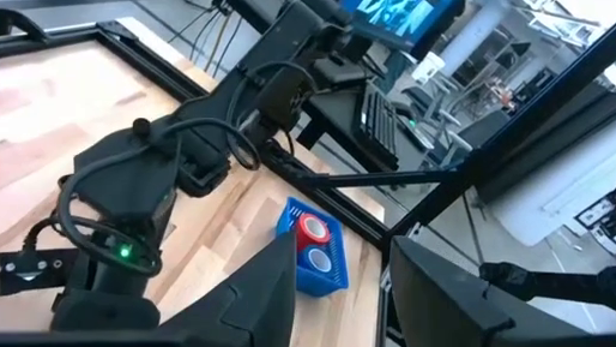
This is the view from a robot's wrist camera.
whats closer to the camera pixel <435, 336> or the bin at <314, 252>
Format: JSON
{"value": "pixel <435, 336>"}
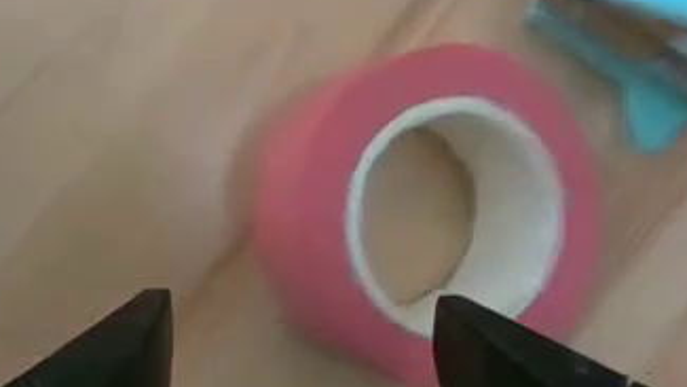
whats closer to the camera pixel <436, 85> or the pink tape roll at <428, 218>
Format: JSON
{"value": "pixel <436, 85>"}
